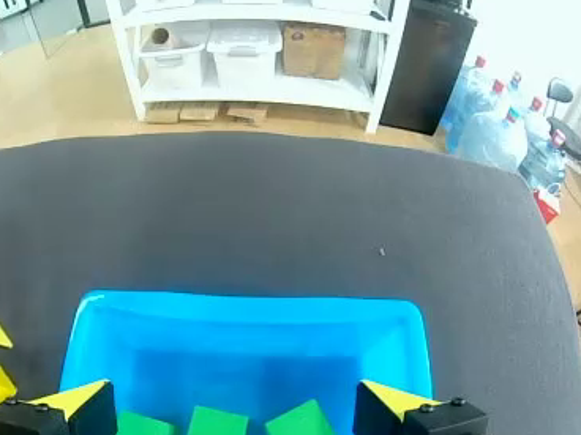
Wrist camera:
Between the spot at column 133, row 361 and the spot at column 220, row 401, how far is it in metres? Answer in a sentence.
That's roughly 0.061 m.

what depth is the spot at column 133, row 361 at
(Unit: metres) Tell me briefly.
About 0.179 m.

I need to know which of the spot at column 324, row 145 and the spot at column 458, row 54 is farther from the camera. Answer in a sentence.
I think the spot at column 458, row 54.

